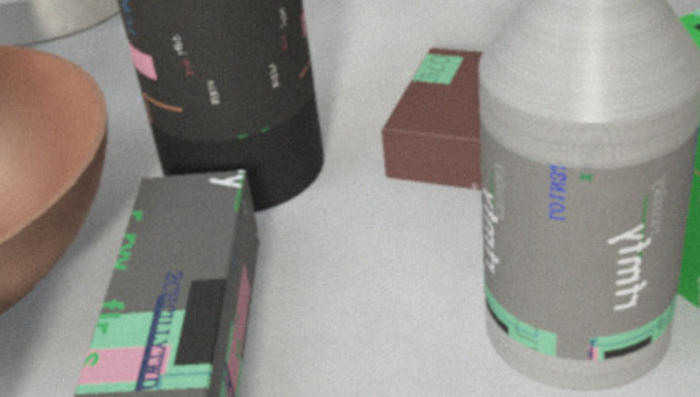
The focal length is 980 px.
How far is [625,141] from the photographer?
275 mm

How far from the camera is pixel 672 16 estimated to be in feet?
0.92

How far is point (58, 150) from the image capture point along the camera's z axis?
44.2 cm

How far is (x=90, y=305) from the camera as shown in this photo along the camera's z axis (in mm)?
396

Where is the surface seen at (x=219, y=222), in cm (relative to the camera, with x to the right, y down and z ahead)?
(-4.9, 0.9, 36.9)

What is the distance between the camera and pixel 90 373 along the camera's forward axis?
313 millimetres

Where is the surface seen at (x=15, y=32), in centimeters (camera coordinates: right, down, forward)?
(-19.9, -9.9, 58.1)

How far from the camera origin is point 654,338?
331 millimetres

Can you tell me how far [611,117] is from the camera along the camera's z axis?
0.889ft

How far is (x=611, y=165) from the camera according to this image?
280mm

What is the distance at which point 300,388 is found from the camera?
1.148ft

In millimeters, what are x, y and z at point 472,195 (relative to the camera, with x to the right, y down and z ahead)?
(53, -1, 429)
